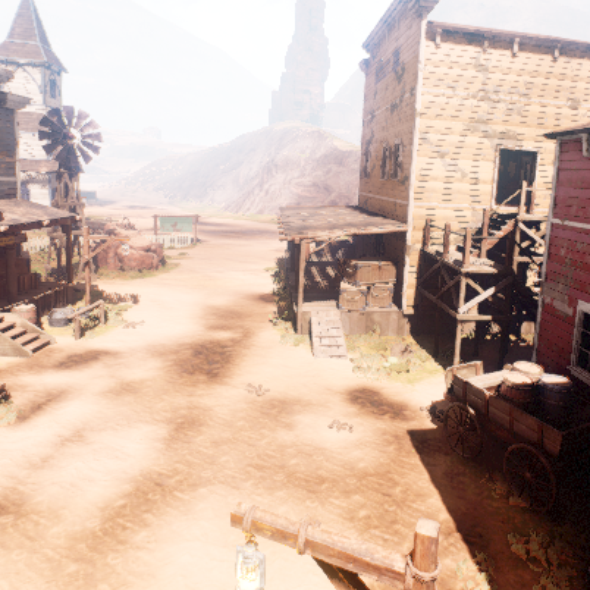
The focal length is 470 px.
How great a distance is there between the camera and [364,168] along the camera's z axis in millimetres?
24108

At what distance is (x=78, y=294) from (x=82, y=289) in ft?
1.90

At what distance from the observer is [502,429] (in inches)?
362

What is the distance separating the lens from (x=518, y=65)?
50.0 ft

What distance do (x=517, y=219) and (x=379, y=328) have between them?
6.28 m

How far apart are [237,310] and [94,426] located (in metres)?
9.43

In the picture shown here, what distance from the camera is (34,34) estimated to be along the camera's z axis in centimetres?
3832

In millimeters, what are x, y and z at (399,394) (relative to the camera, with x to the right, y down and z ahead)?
(2933, 2671, 12972)

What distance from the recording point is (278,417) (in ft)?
38.8

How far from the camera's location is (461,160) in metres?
16.0

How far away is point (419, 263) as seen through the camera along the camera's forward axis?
1693 cm

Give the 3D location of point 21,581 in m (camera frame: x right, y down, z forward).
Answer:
(-3.69, 3.89, 7.57)

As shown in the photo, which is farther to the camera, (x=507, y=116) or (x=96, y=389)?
(x=507, y=116)

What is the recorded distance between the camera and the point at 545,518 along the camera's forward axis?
827cm

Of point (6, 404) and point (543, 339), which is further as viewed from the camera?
point (6, 404)

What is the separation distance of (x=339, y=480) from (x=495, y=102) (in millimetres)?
13675

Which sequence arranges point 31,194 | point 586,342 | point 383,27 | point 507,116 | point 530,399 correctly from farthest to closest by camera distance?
point 31,194, point 383,27, point 507,116, point 586,342, point 530,399

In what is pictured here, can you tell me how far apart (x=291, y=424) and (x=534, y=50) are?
15.1m

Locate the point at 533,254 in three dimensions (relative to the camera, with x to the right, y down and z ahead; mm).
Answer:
(8889, -1496, 16383)

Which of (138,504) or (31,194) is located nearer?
(138,504)

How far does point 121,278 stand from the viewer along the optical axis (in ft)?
85.0

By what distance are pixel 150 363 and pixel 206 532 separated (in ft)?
24.5

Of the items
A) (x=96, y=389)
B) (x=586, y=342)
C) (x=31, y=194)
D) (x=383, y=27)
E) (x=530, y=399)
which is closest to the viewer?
(x=530, y=399)
